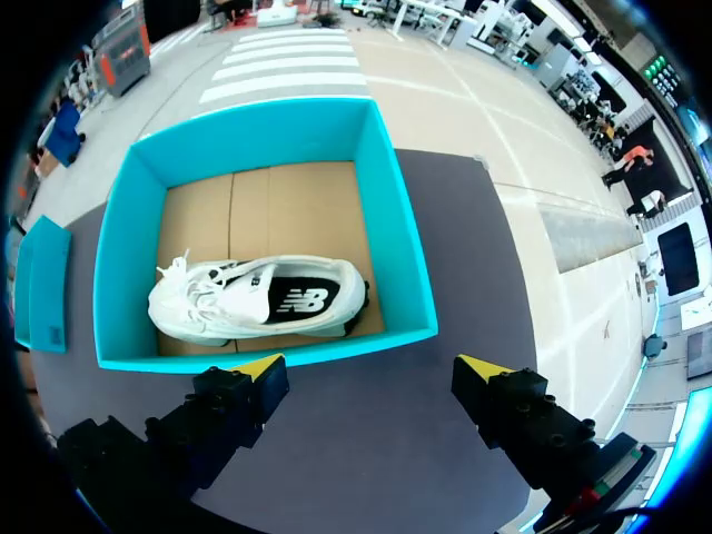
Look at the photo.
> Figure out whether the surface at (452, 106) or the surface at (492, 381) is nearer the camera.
the surface at (492, 381)
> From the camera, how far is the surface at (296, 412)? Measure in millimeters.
269 mm
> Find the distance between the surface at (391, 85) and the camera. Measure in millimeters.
1597 mm
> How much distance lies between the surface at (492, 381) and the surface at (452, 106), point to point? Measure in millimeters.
2415 mm
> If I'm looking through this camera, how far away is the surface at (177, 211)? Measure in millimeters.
283 mm
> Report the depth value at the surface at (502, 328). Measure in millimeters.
371 mm
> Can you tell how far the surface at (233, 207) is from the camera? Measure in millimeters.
309 mm
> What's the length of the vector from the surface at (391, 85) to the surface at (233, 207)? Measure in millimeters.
2084 mm
